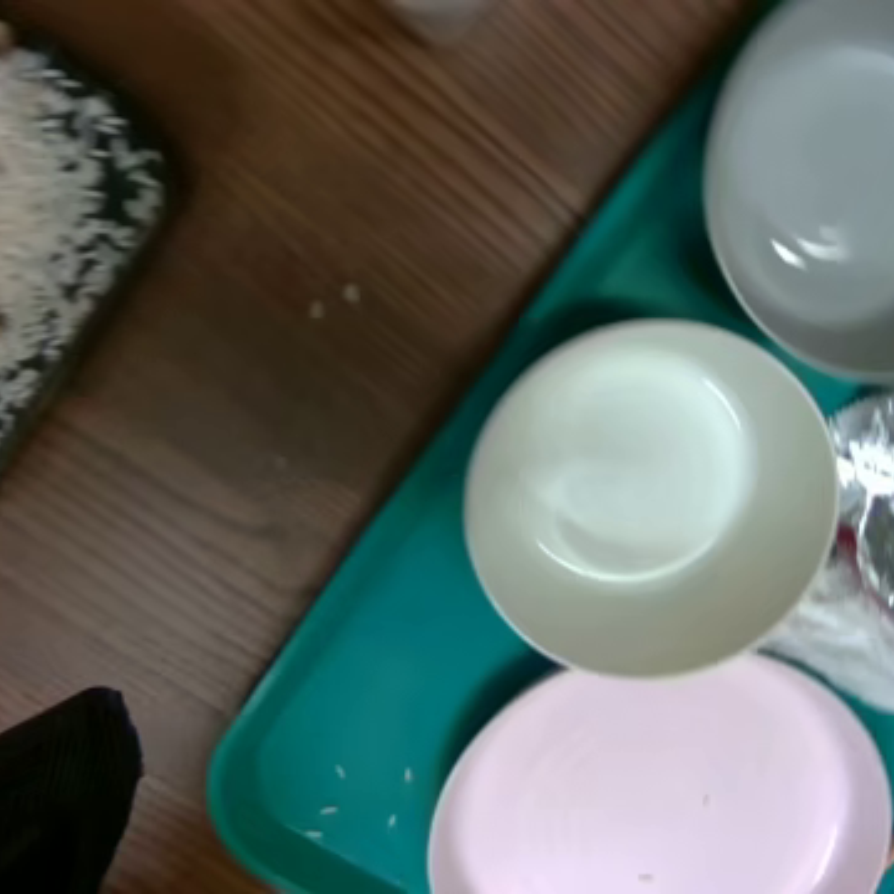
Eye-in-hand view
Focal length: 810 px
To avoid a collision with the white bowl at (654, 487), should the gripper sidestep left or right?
Left
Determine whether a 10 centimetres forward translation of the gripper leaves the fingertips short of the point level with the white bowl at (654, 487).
Yes
